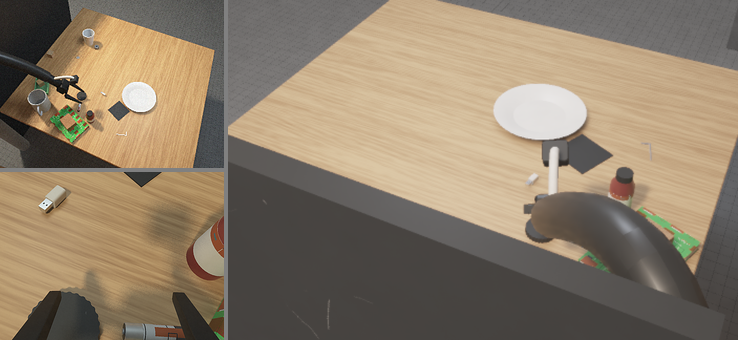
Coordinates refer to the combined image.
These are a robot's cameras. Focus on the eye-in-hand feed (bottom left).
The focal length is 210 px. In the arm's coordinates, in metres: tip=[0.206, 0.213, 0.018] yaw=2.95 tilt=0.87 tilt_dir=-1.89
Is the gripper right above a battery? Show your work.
Battery: at (151, 332)
Spot straight below the gripper: (107, 308)
Error right in the image ≈ 0.034 m
Error up in the image ≈ -0.019 m
Image right, in the arm's axes = (cos(yaw), sin(yaw)) = (cos(2.95), sin(2.95)) = (-0.982, 0.190)
Image up, in the arm's axes = (-sin(yaw), cos(yaw)) = (-0.190, -0.982)
Move = error right · image right + error up · image up = 0.034 · (-0.982, 0.190) + (-0.019) · (-0.190, -0.982) = (-0.030, 0.025) m
Target = tip + move = (0.206, 0.213) + (-0.030, 0.025) = (0.176, 0.238) m
Distance to move = √((-0.030)² + 0.025²) = 0.039 m
Lined up (within 0.02 m)? 0.039 ≥ 0.02, so no
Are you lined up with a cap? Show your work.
Cap: at (74, 319)
Spot straight below the gripper: (107, 308)
Error right in the image ≈ -0.027 m
Error up in the image ≈ -0.010 m
Image right, in the arm's axes = (cos(yaw), sin(yaw)) = (cos(2.95), sin(2.95)) = (-0.982, 0.190)
Image up, in the arm's axes = (-sin(yaw), cos(yaw)) = (-0.190, -0.982)
Move = error right · image right + error up · image up = -0.027 · (-0.982, 0.190) + (-0.010) · (-0.190, -0.982) = (0.028, 0.005) m
Target = tip + move = (0.206, 0.213) + (0.028, 0.005) = (0.234, 0.218) m
Distance to move = √(0.028² + 0.005²) = 0.028 m
Lined up (within 0.02 m)? 0.028 ≥ 0.02, so no
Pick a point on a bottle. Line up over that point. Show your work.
Bottle: at (216, 249)
Spot straight below the gripper: (107, 308)
Error right in the image ≈ 0.082 m
Error up in the image ≈ 0.042 m
Image right, in the arm's axes = (cos(yaw), sin(yaw)) = (cos(2.95), sin(2.95)) = (-0.982, 0.190)
Image up, in the arm's axes = (-sin(yaw), cos(yaw)) = (-0.190, -0.982)
Move = error right · image right + error up · image up = 0.082 · (-0.982, 0.190) + 0.042 · (-0.190, -0.982) = (-0.089, -0.026) m
Target = tip + move = (0.206, 0.213) + (-0.089, -0.026) = (0.117, 0.187) m
Distance to move = √((-0.089)² + (-0.026)²) = 0.093 m
Lined up already (within 0.02 m)? 0.093 ≥ 0.02, so no
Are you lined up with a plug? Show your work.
Plug: at (53, 199)
Spot straight below the gripper: (107, 308)
Error right in the image ≈ -0.058 m
Error up in the image ≈ 0.101 m
Image right, in the arm's axes = (cos(yaw), sin(yaw)) = (cos(2.95), sin(2.95)) = (-0.982, 0.190)
Image up, in the arm's axes = (-sin(yaw), cos(yaw)) = (-0.190, -0.982)
Move = error right · image right + error up · image up = -0.058 · (-0.982, 0.190) + 0.101 · (-0.190, -0.982) = (0.038, -0.110) m
Target = tip + move = (0.206, 0.213) + (0.038, -0.110) = (0.244, 0.103) m
Distance to move = √(0.038² + (-0.110)²) = 0.116 m
Lined up (within 0.02 m)? 0.116 ≥ 0.02, so no
